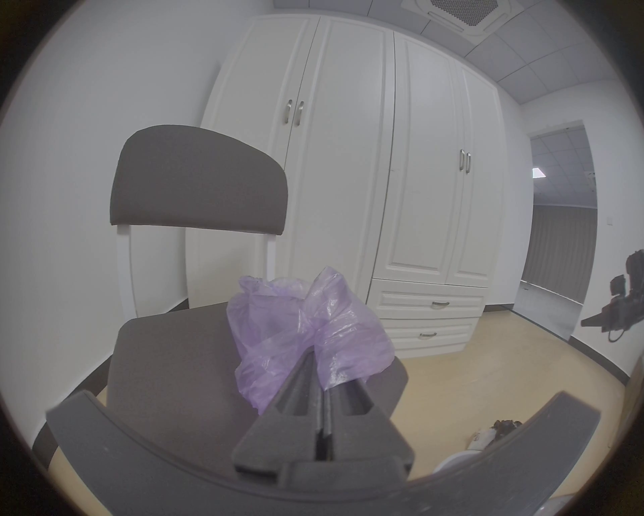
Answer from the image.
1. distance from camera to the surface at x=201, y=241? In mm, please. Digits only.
618
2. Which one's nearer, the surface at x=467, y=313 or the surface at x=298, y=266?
surface at x=298, y=266
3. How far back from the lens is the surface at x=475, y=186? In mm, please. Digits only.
644
